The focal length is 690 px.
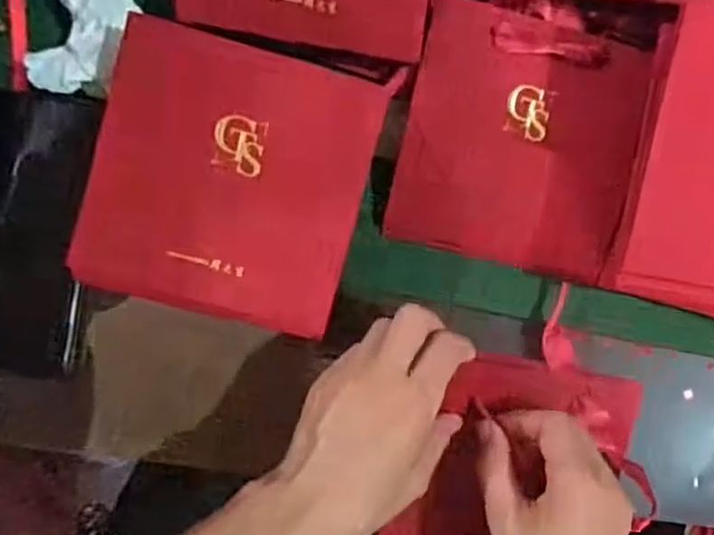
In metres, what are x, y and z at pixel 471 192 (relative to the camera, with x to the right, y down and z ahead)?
(0.072, -0.046, 0.429)

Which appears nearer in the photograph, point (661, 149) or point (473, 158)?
point (661, 149)

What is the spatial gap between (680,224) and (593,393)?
0.362 feet

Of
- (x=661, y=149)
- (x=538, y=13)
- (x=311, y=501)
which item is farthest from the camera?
(x=538, y=13)

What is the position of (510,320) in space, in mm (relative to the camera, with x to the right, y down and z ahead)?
(98, 33, 428)

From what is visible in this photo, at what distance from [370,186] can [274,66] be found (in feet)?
0.284

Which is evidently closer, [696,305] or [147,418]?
[696,305]

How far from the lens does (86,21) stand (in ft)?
1.439

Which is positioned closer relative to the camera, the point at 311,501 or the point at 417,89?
the point at 311,501

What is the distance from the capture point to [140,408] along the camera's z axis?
1.453ft

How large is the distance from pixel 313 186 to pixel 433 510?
0.210 m

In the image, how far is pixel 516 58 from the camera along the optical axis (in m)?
0.412

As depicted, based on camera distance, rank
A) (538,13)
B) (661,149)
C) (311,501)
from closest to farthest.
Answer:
(311,501), (661,149), (538,13)

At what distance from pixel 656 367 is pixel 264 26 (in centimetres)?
31.9

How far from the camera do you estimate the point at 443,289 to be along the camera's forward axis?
1.427 ft

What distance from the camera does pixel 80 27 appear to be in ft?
1.439

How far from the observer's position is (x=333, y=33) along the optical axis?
1.384 ft

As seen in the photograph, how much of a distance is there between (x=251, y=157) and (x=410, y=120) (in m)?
0.098

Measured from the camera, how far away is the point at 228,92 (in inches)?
15.53

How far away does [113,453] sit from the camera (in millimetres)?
439

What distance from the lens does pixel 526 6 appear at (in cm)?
41.2

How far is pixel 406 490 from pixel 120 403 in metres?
0.194

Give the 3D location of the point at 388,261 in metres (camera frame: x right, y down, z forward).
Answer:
(0.021, -0.003, 0.436)
